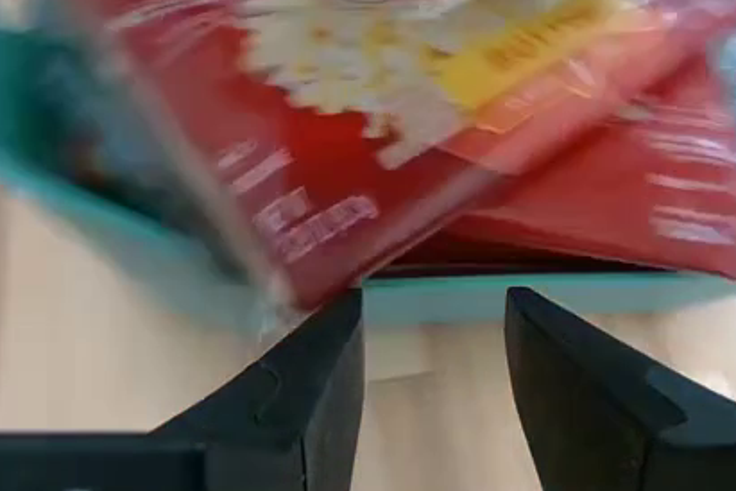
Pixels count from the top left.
Query: How much up-down offset separates the red popcorn bag at pixel column 360, row 72 from the TCP's approach line in the tool frame? A rough figure will do. Say it as you would aloud.
Result: up: four centimetres
Query: Tell me how much farther the gripper must advance to line up with the red popcorn bag at pixel column 360, row 72. A rough figure will do. Say it as you would aloud.
Result: three centimetres
Query: need to line the fingers up with the red popcorn bag at pixel column 360, row 72, which way, left or right?
Result: left
